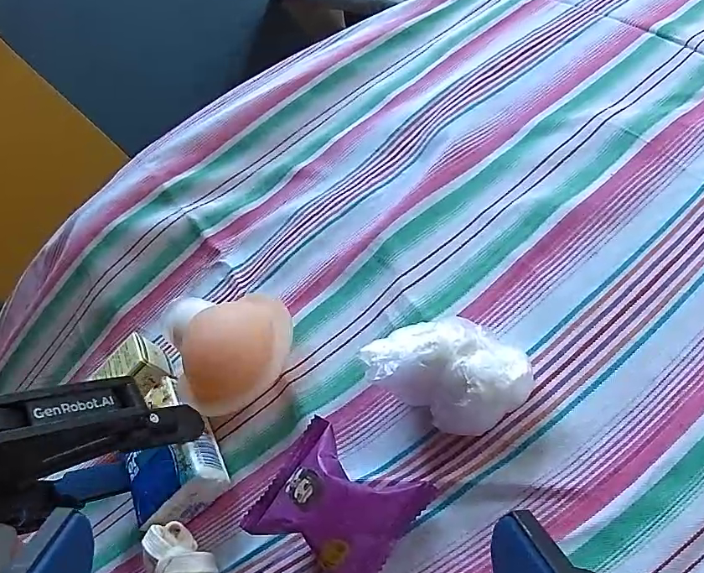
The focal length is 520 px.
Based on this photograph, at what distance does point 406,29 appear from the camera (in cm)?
39.8

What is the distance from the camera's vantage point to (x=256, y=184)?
1.228 ft

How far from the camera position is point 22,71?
68.4 centimetres

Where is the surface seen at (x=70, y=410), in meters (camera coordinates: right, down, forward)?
(-0.103, 0.044, 0.166)

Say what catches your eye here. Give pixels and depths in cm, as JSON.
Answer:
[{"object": "purple snack packet", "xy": [344, 517], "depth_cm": 17.3}, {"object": "crumpled white plastic bag", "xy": [451, 378], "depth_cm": 18.5}]

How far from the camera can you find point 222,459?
0.254 meters

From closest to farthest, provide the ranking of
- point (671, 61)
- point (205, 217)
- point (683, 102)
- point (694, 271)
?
1. point (694, 271)
2. point (683, 102)
3. point (671, 61)
4. point (205, 217)

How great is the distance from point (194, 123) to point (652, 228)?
0.356 metres

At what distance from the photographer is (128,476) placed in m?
0.251

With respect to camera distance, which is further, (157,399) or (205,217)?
(205,217)

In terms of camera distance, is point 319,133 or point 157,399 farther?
point 319,133

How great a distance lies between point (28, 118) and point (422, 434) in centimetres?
84.0

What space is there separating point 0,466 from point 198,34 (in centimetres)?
79.7

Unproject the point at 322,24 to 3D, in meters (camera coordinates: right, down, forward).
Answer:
(-0.041, -0.479, 0.853)

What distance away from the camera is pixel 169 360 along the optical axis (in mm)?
320

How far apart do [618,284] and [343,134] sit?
227 millimetres

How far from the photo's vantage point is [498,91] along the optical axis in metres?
0.310

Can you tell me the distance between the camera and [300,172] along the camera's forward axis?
36.2 cm
